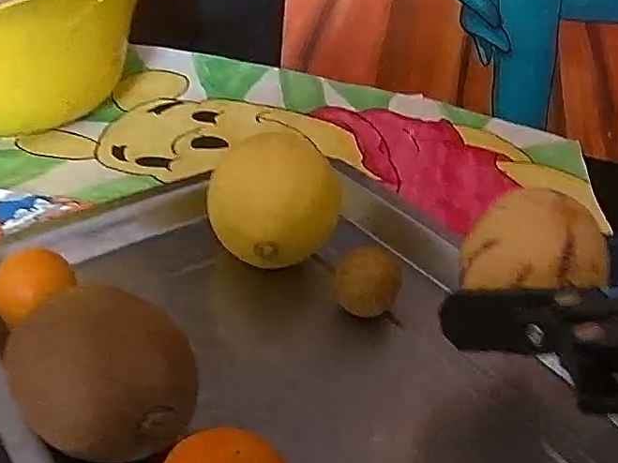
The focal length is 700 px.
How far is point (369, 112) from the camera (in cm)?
46.8
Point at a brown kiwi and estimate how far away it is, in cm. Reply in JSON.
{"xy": [100, 367], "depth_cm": 19.1}
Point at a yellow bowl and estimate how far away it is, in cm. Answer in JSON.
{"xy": [32, 63], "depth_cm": 36.2}
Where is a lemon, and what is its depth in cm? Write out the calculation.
Location: (272, 194)
Edges: (225, 248), (320, 152)
Apparent size = √((320 − 225)² + (248 − 152)²) = 135 px
True size ≈ 5.6 cm
Distance = focal length × true size / apparent size = 700 × 5.6 / 135 = 29.0 cm
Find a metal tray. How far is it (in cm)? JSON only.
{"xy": [480, 453], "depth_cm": 22.1}
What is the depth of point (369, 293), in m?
0.264
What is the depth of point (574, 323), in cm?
15.5
